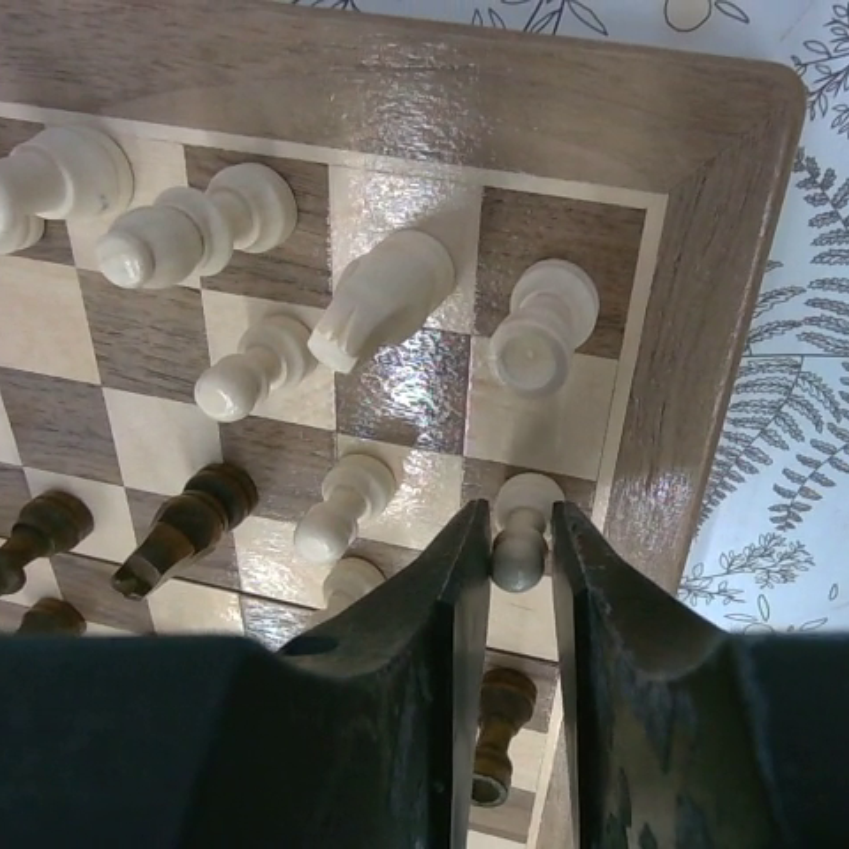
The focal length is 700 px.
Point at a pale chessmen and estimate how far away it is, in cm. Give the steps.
Position in the image: (174, 239)
Edges: (180, 186), (211, 273)
Apparent size = √((211 - 180)² + (273 - 186)²) = 92 px
True size ≈ 1.5 cm
Distance from the camera = focal length · true size / apparent size = 700 · 1.5 / 92 = 11.4 cm
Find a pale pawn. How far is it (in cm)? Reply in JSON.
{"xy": [273, 361], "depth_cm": 14.0}
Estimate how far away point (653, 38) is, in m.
0.134
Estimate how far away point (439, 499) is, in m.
0.166
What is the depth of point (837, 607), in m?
0.190
